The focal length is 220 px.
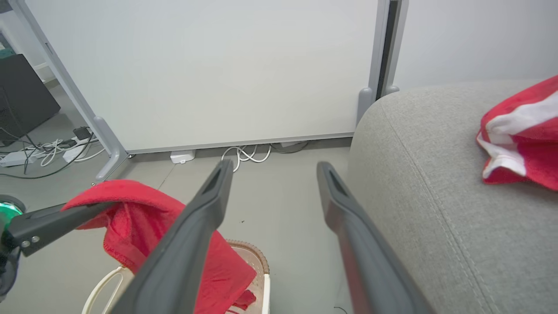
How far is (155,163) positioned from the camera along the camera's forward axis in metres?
0.900

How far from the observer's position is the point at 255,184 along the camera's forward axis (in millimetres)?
728

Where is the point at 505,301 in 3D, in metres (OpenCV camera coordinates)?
(0.159, 0.101, 0.135)

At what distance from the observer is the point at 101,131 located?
784mm

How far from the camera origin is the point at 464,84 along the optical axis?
1.191ft

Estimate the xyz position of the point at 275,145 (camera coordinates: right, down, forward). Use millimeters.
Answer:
(-8, -44, 880)

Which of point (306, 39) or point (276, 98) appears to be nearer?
point (306, 39)

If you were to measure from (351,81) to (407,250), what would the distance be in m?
0.544

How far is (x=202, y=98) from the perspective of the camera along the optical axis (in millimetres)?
700

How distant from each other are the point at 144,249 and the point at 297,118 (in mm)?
603

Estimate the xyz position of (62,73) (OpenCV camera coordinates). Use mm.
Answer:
(-704, -269, 661)

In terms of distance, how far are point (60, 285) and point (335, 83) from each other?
95.2 cm

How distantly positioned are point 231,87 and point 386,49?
46.7cm

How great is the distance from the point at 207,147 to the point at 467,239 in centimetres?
79.2

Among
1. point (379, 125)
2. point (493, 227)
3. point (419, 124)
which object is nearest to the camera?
point (493, 227)

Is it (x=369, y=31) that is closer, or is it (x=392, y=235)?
(x=392, y=235)

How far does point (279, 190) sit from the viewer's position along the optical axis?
69.2cm

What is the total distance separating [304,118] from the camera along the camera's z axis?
0.729 metres

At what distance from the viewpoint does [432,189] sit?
0.219 meters

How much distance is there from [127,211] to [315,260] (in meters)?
0.432

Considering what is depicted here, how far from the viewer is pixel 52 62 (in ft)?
2.080

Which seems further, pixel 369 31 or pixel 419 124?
pixel 369 31

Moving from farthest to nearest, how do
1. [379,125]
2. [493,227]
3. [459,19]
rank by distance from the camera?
[459,19] → [379,125] → [493,227]
